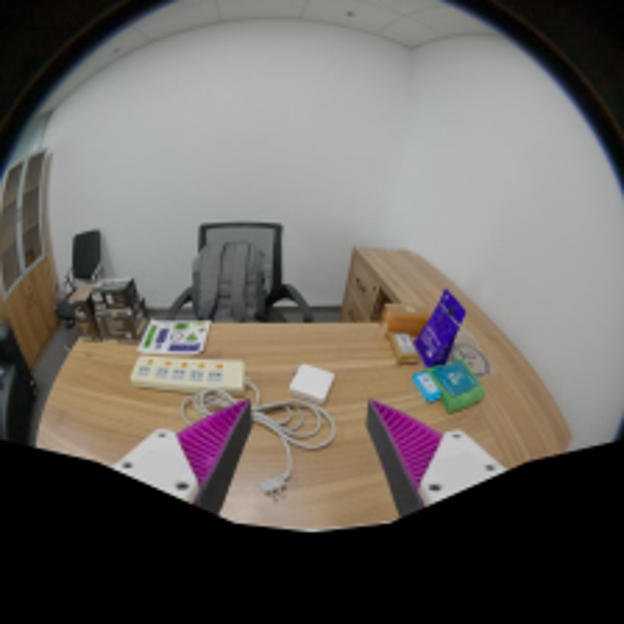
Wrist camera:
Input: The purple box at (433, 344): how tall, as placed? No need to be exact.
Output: around 17 centimeters
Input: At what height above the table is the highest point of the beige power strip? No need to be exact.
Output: around 3 centimeters
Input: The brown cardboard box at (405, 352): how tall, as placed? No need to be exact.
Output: around 3 centimeters
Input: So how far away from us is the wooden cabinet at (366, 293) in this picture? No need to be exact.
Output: around 123 centimeters
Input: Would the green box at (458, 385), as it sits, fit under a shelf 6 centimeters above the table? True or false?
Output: true
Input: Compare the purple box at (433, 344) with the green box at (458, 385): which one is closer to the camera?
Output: the green box
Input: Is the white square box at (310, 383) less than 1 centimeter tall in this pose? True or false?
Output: false
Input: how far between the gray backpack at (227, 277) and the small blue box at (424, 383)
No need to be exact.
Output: around 84 centimeters
